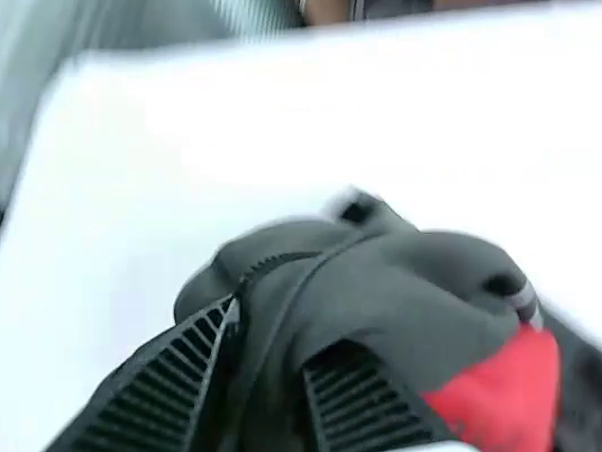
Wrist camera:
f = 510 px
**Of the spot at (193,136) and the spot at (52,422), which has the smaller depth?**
spot at (52,422)

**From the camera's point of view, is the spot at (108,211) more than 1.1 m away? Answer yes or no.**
no

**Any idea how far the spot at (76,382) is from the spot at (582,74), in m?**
0.464

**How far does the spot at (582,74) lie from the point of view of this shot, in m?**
0.393

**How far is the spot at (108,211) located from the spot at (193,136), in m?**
0.107

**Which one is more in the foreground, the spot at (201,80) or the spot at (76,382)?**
spot at (76,382)

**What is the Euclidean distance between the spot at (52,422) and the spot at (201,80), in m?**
0.336

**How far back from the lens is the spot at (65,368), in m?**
0.418

